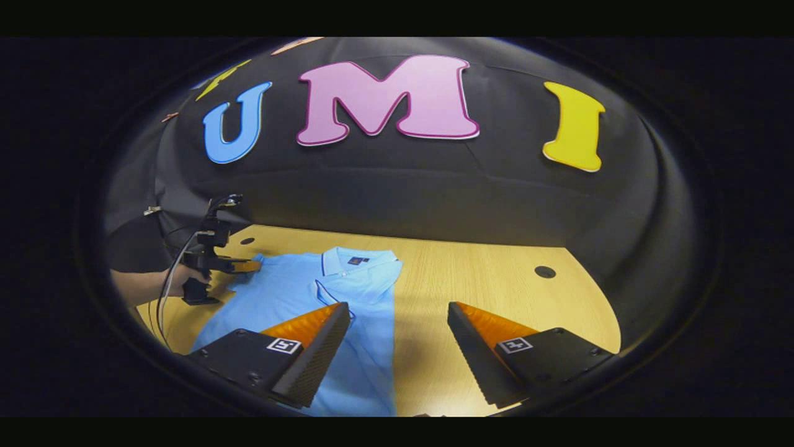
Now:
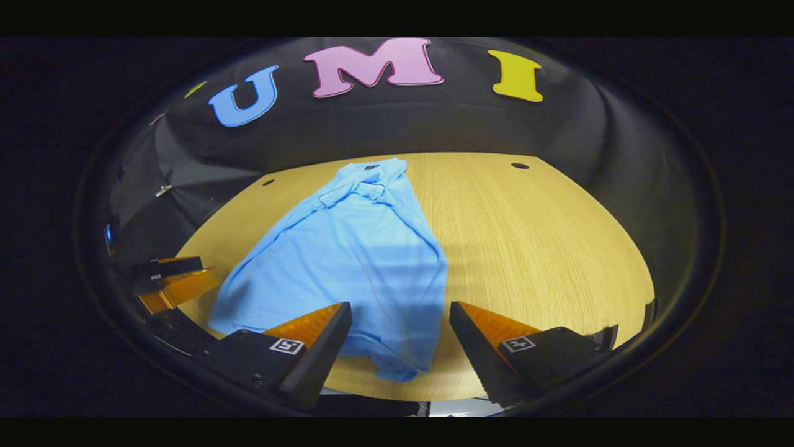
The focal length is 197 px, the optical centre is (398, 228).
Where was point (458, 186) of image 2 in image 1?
hidden
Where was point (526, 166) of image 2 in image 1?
[552, 273]
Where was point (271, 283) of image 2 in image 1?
out of view
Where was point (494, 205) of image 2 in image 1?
hidden
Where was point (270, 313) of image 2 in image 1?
out of view
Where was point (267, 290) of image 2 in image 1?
out of view
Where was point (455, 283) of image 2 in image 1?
out of view
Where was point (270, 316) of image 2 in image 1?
out of view
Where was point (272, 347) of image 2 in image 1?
on the gripper
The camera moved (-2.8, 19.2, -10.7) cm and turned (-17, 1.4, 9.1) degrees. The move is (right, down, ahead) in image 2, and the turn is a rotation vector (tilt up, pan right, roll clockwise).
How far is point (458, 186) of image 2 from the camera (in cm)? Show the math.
Match in image 1: hidden, so can't triangulate
Depth by eye ≈ 46.1 cm
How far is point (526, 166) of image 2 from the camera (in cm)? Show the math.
Match in image 1: (552, 273)
Lens distortion: too large to triangulate
Depth by eye ≈ 57.5 cm
